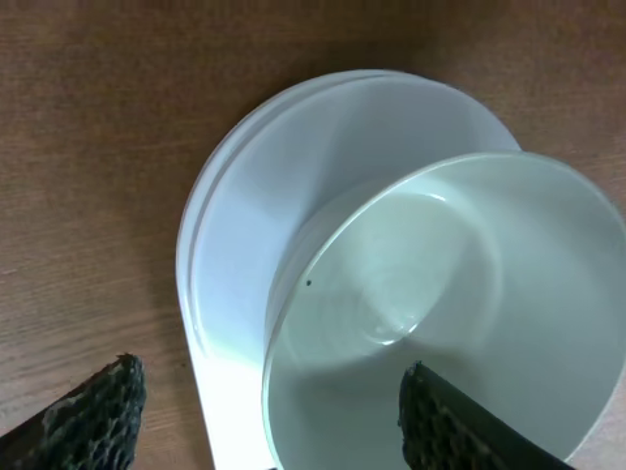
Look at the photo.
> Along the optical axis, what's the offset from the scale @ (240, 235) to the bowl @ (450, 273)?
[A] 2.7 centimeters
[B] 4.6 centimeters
[A] 2.7 centimeters
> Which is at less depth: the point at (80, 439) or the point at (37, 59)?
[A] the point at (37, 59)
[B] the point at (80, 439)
[B] the point at (80, 439)
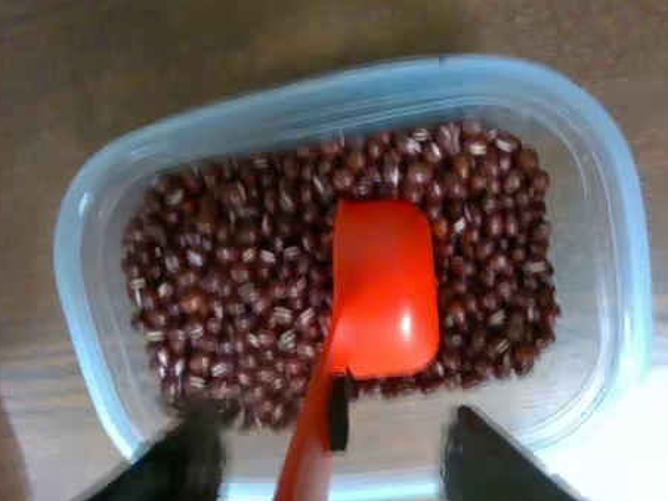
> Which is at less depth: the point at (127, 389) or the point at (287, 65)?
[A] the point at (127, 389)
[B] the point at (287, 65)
[A] the point at (127, 389)
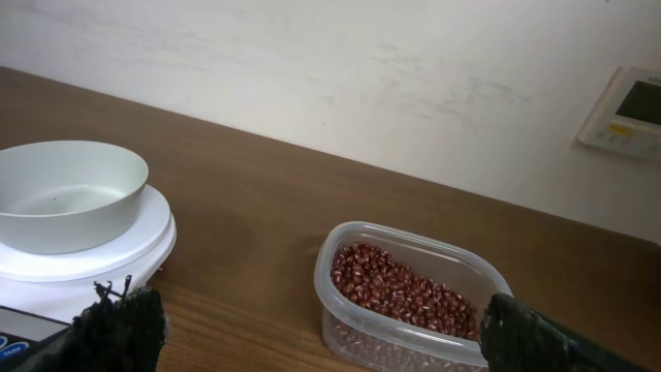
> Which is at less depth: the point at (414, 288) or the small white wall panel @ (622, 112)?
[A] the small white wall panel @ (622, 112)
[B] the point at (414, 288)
[B] the point at (414, 288)
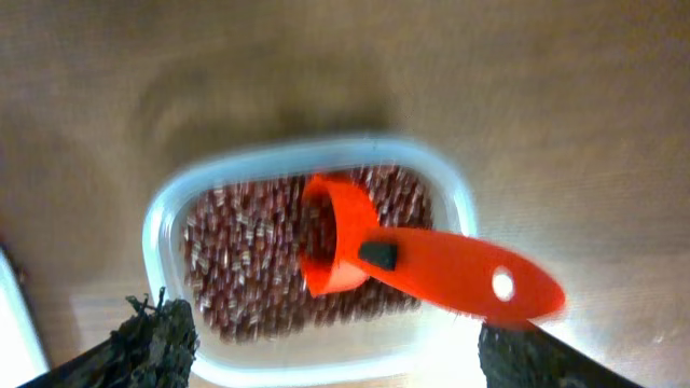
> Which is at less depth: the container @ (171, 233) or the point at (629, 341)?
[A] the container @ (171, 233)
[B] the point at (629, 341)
[A] the container @ (171, 233)
